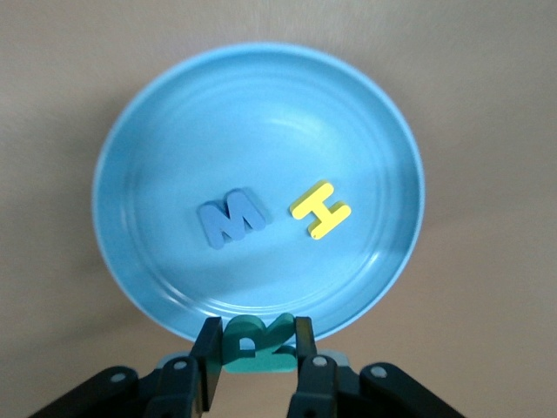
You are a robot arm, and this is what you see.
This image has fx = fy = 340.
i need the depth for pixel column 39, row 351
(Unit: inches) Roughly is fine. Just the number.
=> 10
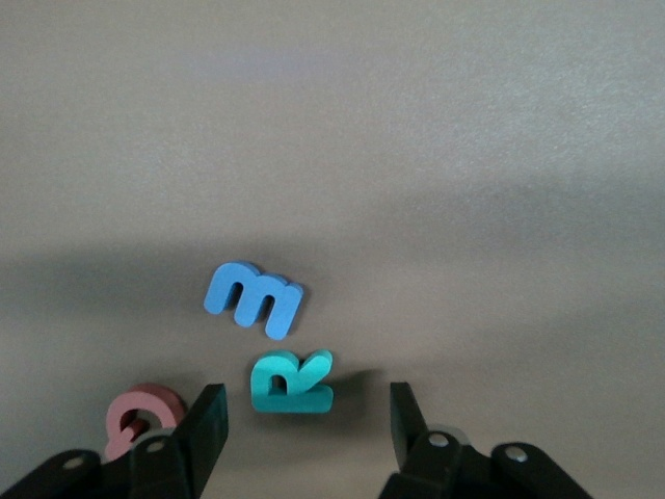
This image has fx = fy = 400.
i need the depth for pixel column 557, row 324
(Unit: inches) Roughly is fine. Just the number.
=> 6
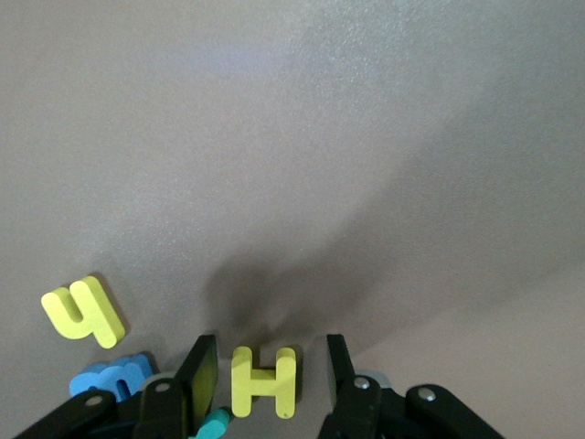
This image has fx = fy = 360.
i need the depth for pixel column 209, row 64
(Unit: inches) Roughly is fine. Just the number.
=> 6
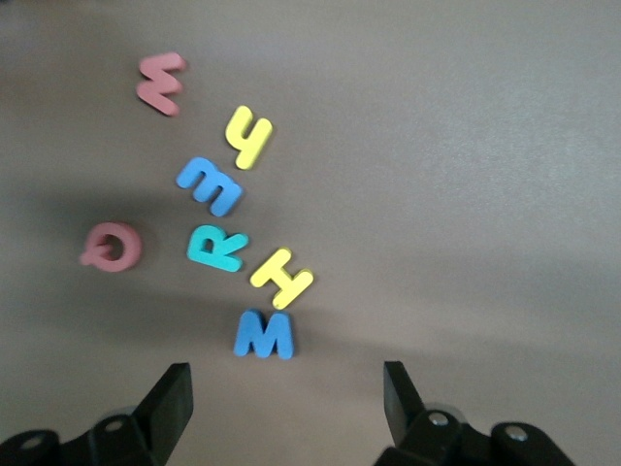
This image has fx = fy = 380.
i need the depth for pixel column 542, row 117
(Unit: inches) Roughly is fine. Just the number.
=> 9
